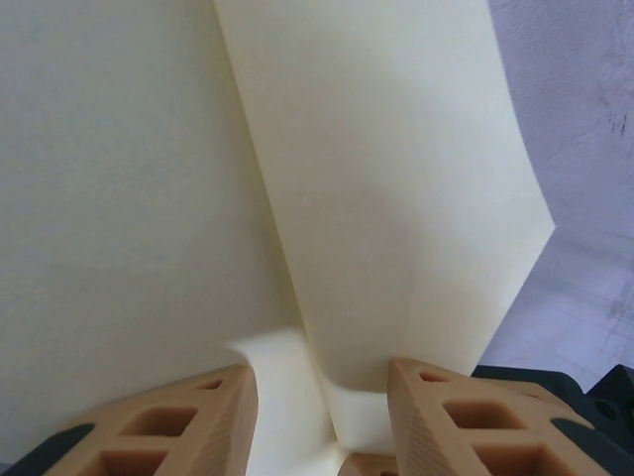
how much further back is the spot at [577, 273] compared to the spot at [182, 409]
In inches, please. A rough figure will do. Write numbers in words. Seven inches.
Camera distance of the spot at [510, 134] (inches)? A rough figure will do. Write numbers in words. Five inches.
In three-dimensional space, how far apart are the spot at [261, 345] and the spot at [61, 291] (inches)? A rough figure will do. Write numbers in words. Two inches.
Does the spot at [261, 345] lie farther from the camera than the spot at [61, 291]? (yes/no) Yes.
Give me the range from the camera to the spot at [620, 116]. In inches, please. A rough figure will do. Write numbers in words. Eight inches.
I'm checking: the spot at [364, 446] further than 8.2 inches from the camera? (yes/no) No.
